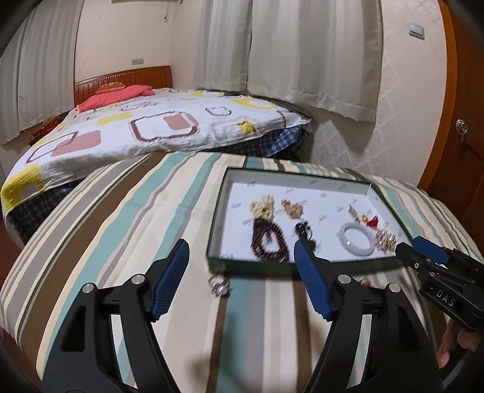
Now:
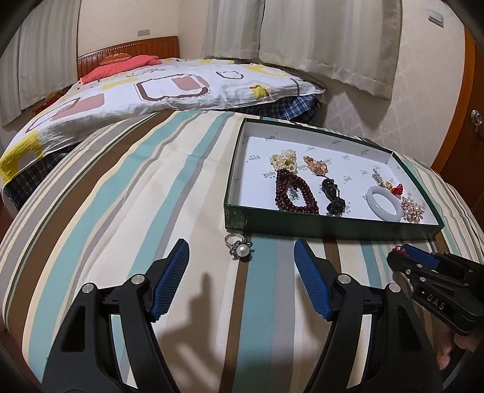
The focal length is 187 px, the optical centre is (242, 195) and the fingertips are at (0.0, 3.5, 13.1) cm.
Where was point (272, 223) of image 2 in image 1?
[247, 268]
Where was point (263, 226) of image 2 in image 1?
[240, 270]
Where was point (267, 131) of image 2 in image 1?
[249, 178]
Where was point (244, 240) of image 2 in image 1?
[224, 282]
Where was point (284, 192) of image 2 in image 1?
[259, 238]
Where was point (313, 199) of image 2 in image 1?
[285, 244]
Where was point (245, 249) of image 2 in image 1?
[224, 289]
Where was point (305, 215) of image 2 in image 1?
[276, 259]
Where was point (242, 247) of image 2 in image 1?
[222, 287]
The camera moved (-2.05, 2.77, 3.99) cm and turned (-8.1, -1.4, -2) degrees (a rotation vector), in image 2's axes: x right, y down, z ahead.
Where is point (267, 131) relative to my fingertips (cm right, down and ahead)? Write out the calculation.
Same point in image 1: (249, 178)
Lens distortion: too large to triangulate
Estimated depth ~ 31.4 cm
Right of the camera ~ 4.5 cm
Down from the camera ~ -11.1 cm
Offset = (right, down, depth) - fingertips = (4.5, -11.1, 31.4) - (0.0, 3.5, 13.1) = (4.5, -14.6, 18.3) cm
If I closed now, would that point be between the fingertips? no
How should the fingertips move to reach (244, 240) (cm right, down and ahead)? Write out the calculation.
Same point in image 1: (224, 282)
Lens distortion: too large to triangulate
Estimated depth ~ 15.1 cm
Right of the camera = (x - centre x) * depth / focal length = (244 - 242) * 15.1 / 187 = 0.2 cm
Down from the camera = (y - centre y) * depth / focal length = (240 - 195) * 15.1 / 187 = 3.6 cm
Offset = (right, down, depth) - fingertips = (0.2, 3.6, 15.1) - (0.0, 3.5, 13.1) = (0.2, 0.1, 2.0) cm
If I closed now, would that point be between the fingertips? no
